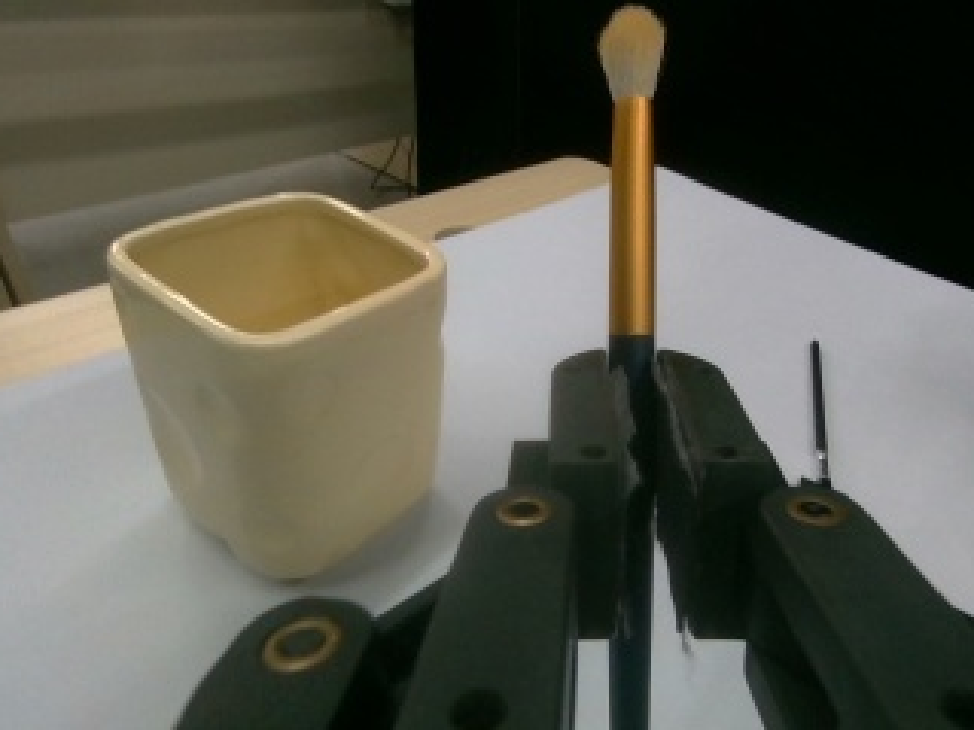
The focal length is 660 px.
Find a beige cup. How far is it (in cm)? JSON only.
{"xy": [281, 296], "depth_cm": 25.6}
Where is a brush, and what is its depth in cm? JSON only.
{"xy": [628, 47], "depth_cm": 8.2}
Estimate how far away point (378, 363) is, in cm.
20.6
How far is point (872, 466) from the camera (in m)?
0.342
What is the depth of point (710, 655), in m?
0.240
